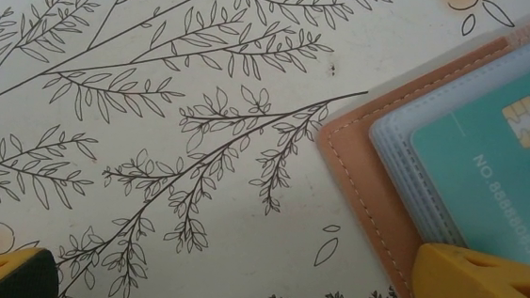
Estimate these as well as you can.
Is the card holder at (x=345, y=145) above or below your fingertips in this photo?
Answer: above
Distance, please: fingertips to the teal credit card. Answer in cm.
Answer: 6.5
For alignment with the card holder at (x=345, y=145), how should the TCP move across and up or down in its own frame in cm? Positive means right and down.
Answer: 3.1, -2.4
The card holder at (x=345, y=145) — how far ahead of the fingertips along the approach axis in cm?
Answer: 2.0
